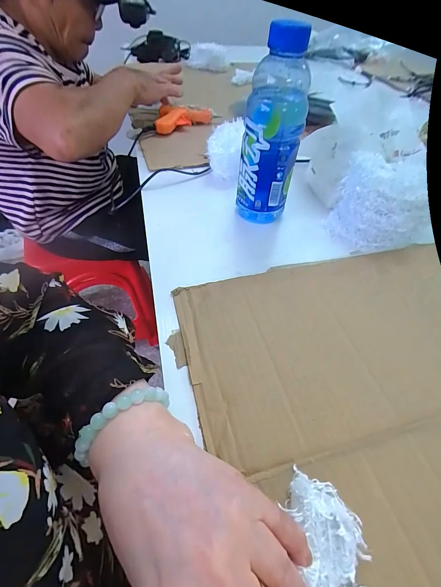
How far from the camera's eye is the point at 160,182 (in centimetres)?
47.6

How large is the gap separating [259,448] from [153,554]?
0.350 ft

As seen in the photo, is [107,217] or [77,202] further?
[107,217]

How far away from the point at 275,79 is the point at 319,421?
34.6cm

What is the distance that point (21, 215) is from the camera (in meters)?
0.658

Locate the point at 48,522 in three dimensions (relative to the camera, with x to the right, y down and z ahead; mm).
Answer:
(-98, 131, 161)

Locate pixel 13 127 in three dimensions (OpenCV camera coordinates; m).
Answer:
(-0.334, -0.268, 0.456)

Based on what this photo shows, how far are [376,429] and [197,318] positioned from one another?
184 mm

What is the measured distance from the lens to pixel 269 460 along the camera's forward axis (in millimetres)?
213

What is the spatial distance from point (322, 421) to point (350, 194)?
0.292 m

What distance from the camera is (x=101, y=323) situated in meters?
0.245

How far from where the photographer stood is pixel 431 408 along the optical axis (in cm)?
24.6

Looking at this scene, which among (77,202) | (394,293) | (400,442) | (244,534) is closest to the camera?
(244,534)

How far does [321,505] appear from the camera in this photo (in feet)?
0.621

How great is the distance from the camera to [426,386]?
0.848 feet

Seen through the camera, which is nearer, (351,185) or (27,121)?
(351,185)

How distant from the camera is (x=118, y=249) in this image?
73.9 centimetres

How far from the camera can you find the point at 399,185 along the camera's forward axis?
345mm

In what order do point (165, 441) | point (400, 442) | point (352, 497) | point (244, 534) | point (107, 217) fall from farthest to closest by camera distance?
point (107, 217), point (400, 442), point (352, 497), point (165, 441), point (244, 534)

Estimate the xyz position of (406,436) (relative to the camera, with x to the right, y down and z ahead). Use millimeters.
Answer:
(151, 116, 229)

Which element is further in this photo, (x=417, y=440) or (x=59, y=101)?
(x=59, y=101)

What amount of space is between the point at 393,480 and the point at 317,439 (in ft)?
0.188

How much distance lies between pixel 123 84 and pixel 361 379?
669 millimetres
